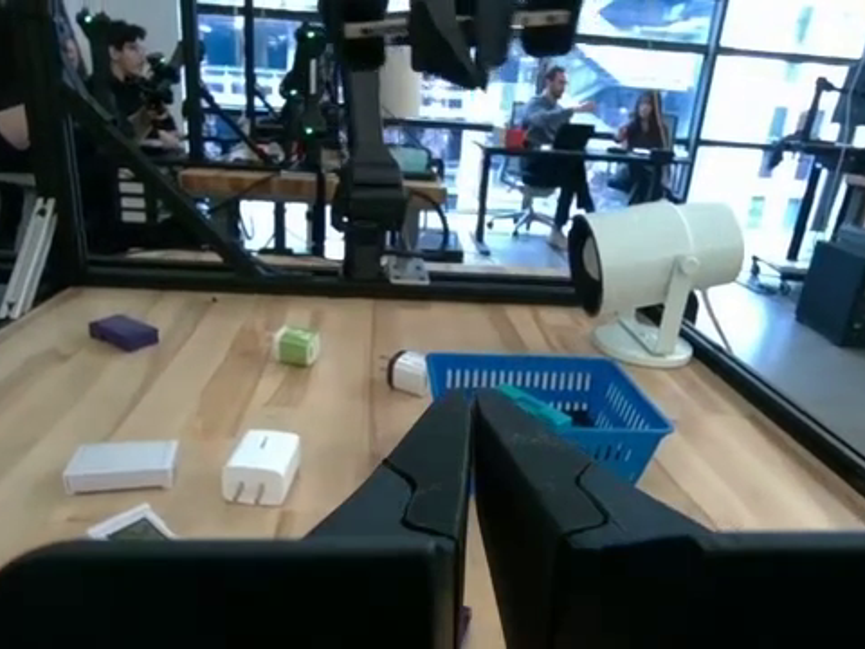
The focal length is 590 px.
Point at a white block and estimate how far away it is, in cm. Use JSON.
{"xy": [260, 469], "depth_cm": 36.0}
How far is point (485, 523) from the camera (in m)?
0.093
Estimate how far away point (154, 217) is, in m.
1.728
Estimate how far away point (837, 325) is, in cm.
287.3
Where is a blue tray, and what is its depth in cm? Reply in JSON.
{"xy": [581, 384], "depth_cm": 47.7}
